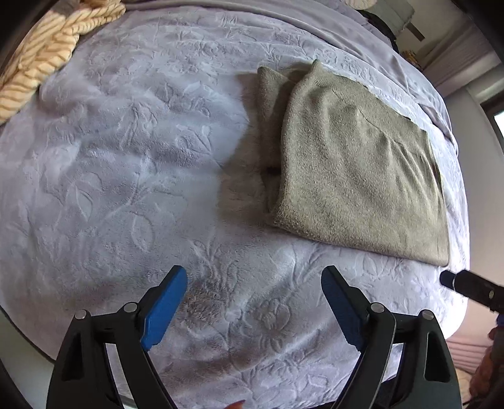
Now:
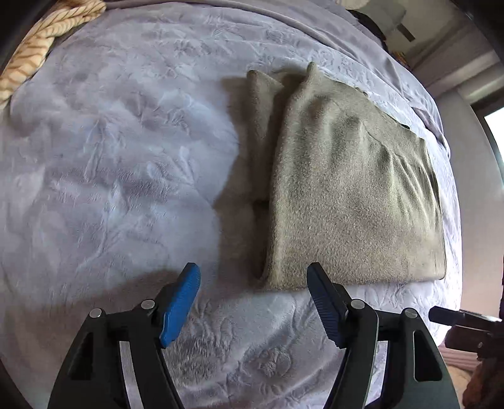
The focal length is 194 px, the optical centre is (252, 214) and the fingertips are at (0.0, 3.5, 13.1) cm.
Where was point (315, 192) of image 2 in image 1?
[315, 157]
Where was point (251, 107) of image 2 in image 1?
[260, 96]
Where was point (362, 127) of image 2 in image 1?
[359, 114]
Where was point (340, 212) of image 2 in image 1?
[339, 177]
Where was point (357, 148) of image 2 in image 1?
[354, 129]
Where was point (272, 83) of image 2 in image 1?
[279, 77]
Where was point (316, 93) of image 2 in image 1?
[318, 83]
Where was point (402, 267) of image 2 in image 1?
[400, 239]
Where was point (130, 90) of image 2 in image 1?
[159, 82]
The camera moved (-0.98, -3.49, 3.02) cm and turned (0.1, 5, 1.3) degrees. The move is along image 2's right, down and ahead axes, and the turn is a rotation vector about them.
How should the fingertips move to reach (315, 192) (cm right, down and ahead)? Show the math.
Match in image 1: (315, 157)
Lens distortion: too large to triangulate
Depth by eye ≈ 15.9 cm
Right of the camera ≈ 5.4 cm
Down from the camera ≈ -1.9 cm
Offset = (right, down, depth) - fingertips = (5.4, -1.9, 15.9) - (0.0, 3.5, 13.1) = (5.4, -5.4, 2.8) cm
Between the fingers? no
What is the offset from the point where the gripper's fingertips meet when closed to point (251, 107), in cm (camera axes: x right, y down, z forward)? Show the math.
Match in image 1: (260, 96)
Lens distortion: too large to triangulate
Depth by eye ≈ 17.5 cm
Right of the camera ≈ -0.1 cm
Down from the camera ≈ -10.9 cm
Offset = (right, down, depth) - fingertips = (-0.1, -10.9, 17.5) - (0.0, 3.5, 13.1) = (-0.1, -14.4, 4.4) cm
Between the fingers? no
